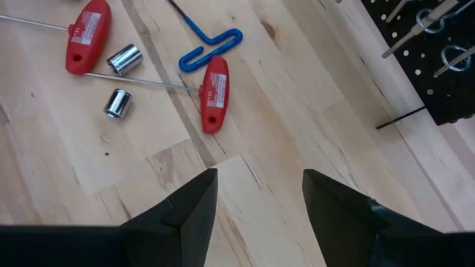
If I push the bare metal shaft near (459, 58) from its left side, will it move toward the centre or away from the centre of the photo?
Away from the centre.
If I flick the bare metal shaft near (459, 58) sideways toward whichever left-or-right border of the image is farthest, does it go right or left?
Left.
